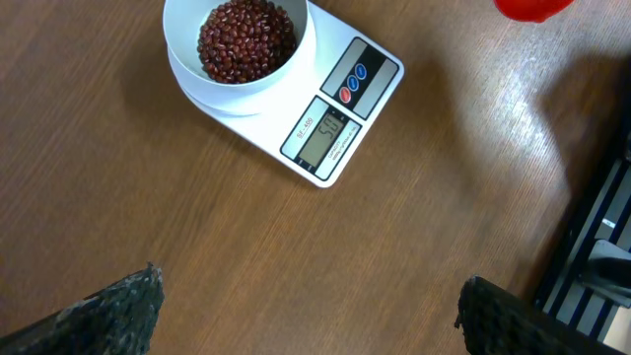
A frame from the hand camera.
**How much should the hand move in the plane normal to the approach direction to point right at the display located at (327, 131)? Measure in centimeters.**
right 1.2, down 2.6

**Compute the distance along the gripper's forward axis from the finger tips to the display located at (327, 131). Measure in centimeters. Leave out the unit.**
23.3

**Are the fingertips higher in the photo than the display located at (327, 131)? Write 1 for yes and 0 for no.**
0

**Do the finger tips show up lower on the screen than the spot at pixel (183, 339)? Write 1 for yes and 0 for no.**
0

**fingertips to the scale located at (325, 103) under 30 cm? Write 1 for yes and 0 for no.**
1

